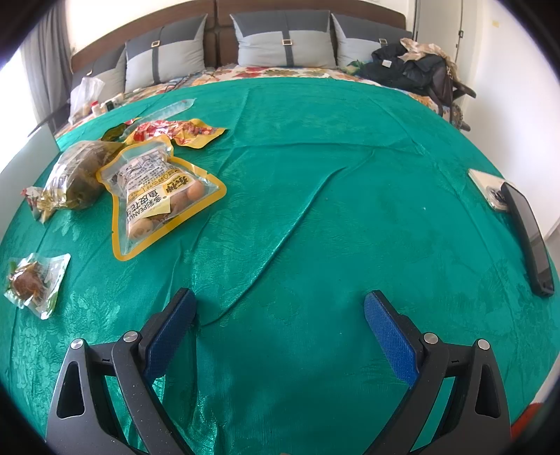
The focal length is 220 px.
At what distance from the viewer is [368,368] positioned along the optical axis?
3.46 inches

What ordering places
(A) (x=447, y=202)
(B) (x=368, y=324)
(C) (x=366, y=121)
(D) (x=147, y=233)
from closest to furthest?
(B) (x=368, y=324) < (D) (x=147, y=233) < (A) (x=447, y=202) < (C) (x=366, y=121)

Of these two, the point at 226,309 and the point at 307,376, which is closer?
the point at 307,376

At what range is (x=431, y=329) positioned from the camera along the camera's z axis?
96 millimetres

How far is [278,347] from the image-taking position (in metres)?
0.098

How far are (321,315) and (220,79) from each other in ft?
3.200

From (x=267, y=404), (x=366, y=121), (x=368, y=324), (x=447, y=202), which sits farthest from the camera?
(x=366, y=121)

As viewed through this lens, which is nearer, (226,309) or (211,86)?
(226,309)

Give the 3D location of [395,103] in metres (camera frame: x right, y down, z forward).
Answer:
(0.251, -0.274, 0.348)

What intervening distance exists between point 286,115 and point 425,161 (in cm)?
19.1

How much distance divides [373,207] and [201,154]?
17.4 cm

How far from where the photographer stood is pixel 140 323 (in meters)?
0.102

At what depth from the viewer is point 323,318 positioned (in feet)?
0.353

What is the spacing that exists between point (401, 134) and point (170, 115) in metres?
0.363

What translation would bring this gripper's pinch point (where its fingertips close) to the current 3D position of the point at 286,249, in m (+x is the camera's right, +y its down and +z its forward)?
(0.005, -0.026, 0.006)

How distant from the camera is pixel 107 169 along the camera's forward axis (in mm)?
169

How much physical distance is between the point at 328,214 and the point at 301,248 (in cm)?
3.7

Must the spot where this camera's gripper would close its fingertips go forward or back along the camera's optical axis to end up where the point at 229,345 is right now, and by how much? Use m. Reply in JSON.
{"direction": "back", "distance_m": 0.031}

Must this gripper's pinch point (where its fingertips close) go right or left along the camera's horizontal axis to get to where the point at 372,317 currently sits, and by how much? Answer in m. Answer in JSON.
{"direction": "right", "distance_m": 0.047}

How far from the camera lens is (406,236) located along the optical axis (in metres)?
0.140

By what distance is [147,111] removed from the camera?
346mm

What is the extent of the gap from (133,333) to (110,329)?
0.205 feet

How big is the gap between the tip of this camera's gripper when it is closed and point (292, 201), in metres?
0.068

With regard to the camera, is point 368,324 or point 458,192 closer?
point 368,324

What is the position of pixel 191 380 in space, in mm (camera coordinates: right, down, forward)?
(-43, 75, 85)

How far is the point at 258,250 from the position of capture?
13.6cm

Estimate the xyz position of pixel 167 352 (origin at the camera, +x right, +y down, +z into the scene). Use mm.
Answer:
(-45, 50, 71)
